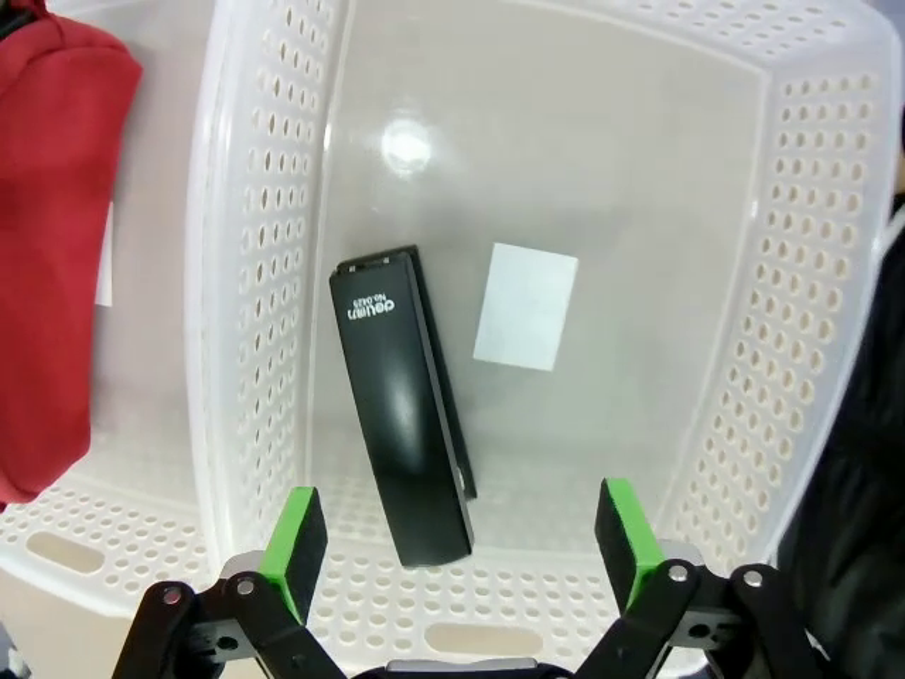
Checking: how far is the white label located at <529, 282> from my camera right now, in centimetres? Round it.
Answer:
Approximately 21 centimetres.
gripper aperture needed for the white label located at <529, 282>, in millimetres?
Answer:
That'd be about 35 millimetres.
